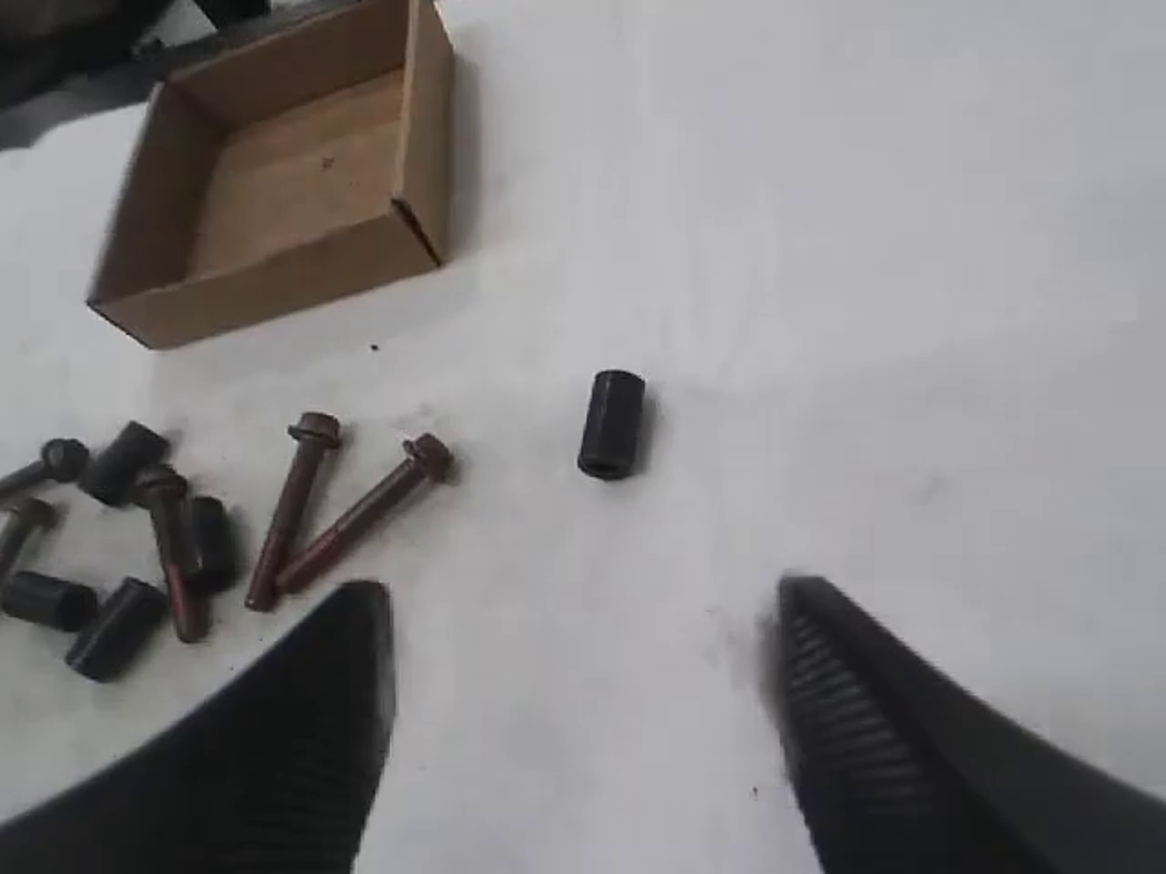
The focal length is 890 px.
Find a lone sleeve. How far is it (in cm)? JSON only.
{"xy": [614, 425], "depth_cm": 28.6}
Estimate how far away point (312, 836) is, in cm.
8.9
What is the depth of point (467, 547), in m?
0.30
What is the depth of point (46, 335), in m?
0.45
